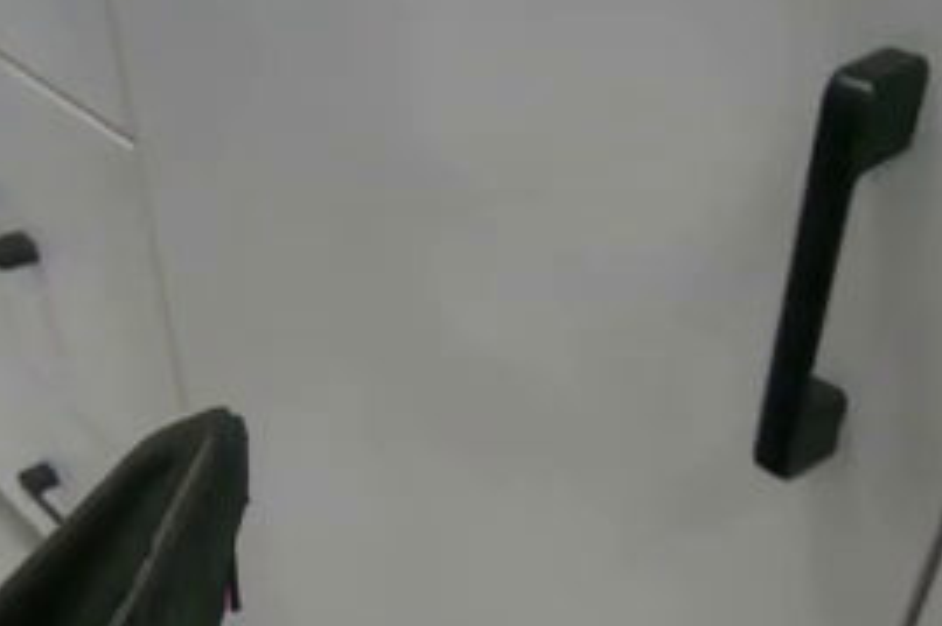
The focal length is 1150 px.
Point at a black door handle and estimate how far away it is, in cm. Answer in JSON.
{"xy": [877, 85], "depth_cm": 21.6}
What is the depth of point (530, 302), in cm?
33.1
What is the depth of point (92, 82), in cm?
47.1
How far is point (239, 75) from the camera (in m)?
0.386
